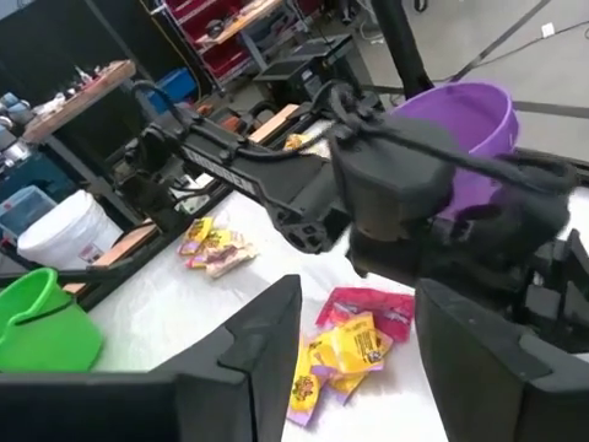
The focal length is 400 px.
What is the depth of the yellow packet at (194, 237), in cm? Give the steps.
Real span: about 7.6 cm
Edge pixels: (182, 254), (208, 218)
Apparent span = sqrt((208 - 182)^2 + (254 - 218)^2) = 44 px
Depth = focal length * real span / apparent span = 400 * 7.6 / 44 = 69.1 cm
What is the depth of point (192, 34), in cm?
365.6
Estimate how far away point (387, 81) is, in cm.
275.2
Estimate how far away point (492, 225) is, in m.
0.244
